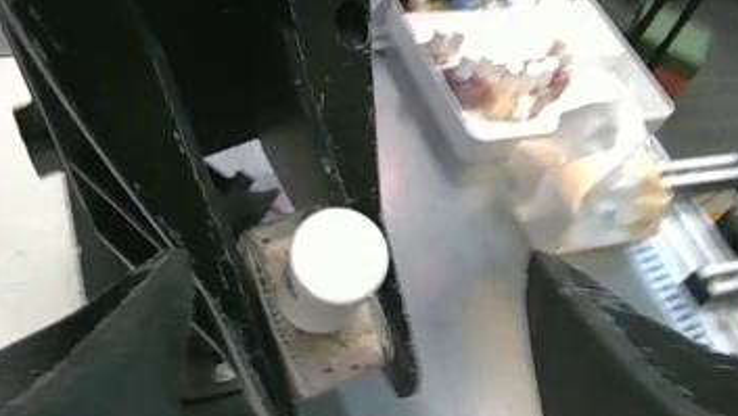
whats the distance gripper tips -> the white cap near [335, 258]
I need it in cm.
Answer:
1.5cm
